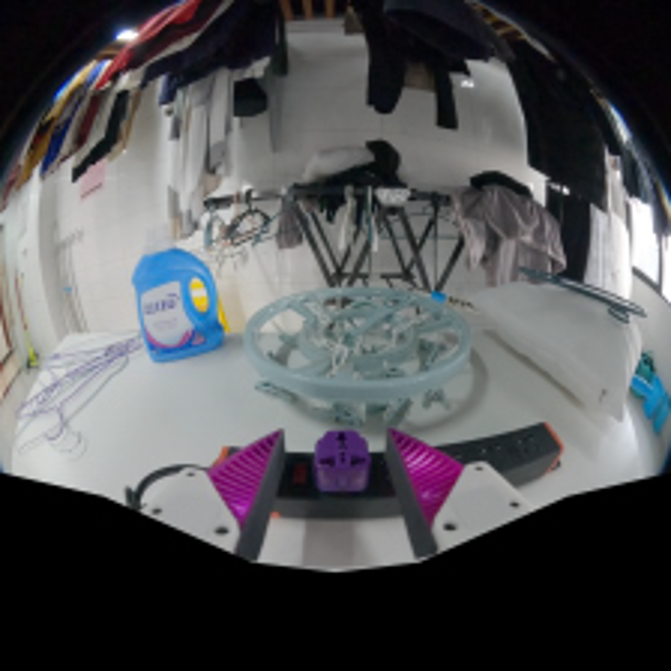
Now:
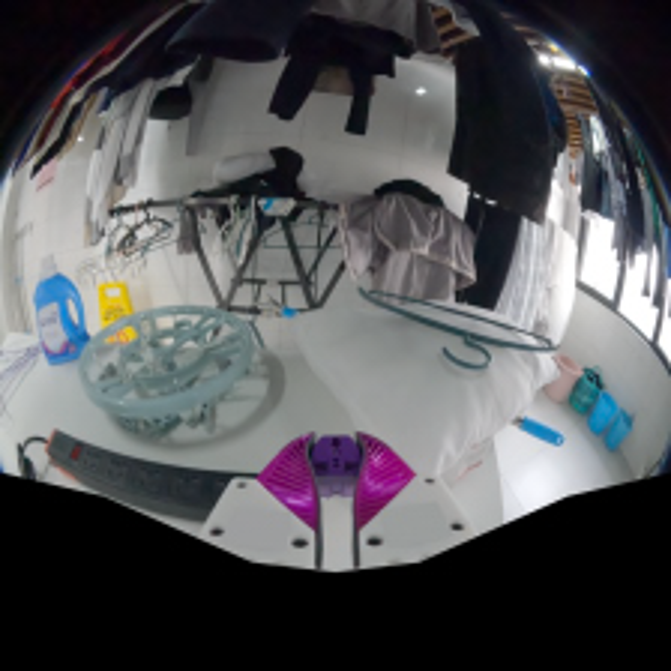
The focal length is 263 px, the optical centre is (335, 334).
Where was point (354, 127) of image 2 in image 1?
[444, 121]
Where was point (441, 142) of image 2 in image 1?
[510, 136]
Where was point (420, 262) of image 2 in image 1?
[523, 249]
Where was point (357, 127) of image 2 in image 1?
[448, 121]
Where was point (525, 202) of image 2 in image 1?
[592, 190]
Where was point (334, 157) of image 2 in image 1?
[418, 151]
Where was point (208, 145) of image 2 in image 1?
[289, 141]
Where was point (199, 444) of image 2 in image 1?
[444, 421]
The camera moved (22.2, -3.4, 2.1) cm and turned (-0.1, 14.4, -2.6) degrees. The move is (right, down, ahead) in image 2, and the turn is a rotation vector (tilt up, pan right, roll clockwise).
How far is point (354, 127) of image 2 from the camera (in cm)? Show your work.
Same point in image 1: (444, 121)
Lens distortion: too large to triangulate
Depth: about 79.3 cm
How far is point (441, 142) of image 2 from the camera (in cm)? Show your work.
Same point in image 1: (510, 136)
Lens distortion: too large to triangulate
Depth: about 124.2 cm
